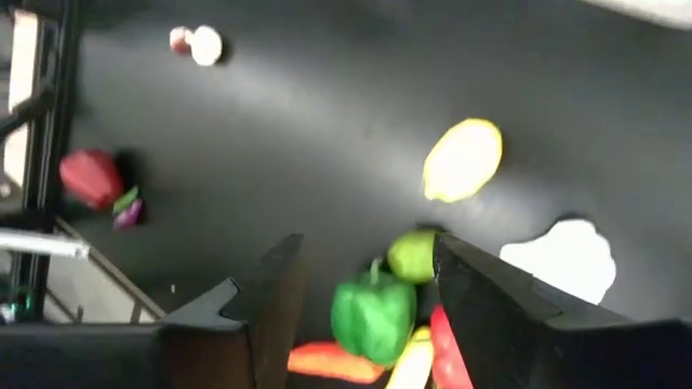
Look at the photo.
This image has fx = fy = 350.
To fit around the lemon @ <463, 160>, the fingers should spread 50 mm.
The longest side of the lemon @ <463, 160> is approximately 76 mm.
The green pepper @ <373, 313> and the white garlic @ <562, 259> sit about 148 mm from each other.
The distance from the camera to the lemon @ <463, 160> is 268 mm.
